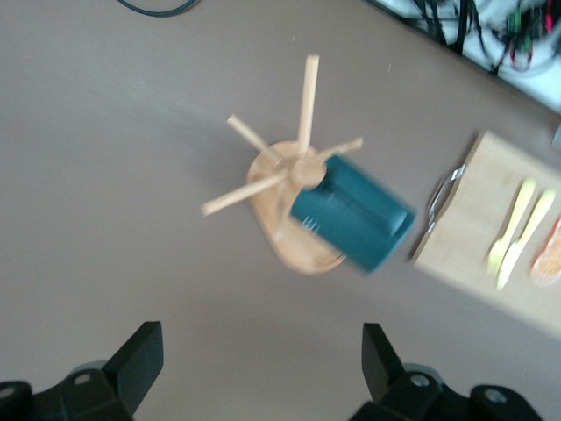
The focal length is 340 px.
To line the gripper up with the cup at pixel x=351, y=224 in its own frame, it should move 7 cm to the right and 4 cm up.
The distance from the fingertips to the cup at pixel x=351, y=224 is 16 cm.
